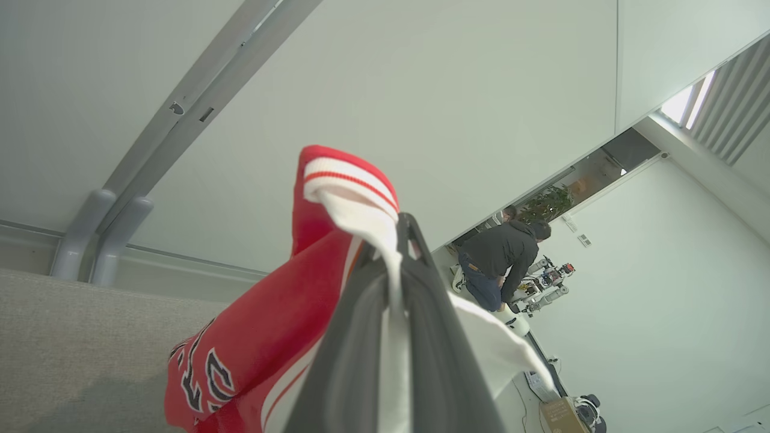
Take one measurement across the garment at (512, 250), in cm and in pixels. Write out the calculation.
Real size ≈ 53.4 cm
Edge pixels: (484, 274), (534, 234)
Size in the image = √((534 - 484)² + (274 - 234)²) = 64 px
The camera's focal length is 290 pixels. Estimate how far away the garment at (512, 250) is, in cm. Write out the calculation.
Distance from the camera = focal length · real size / size in the image = 290 · 53.4 / 64 = 242.0 cm
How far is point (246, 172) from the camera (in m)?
0.632
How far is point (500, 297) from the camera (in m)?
2.617
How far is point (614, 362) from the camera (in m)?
2.896
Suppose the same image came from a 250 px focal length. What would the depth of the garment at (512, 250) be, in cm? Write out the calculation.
Distance from the camera = focal length · real size / size in the image = 250 · 53.4 / 64 = 208.6 cm
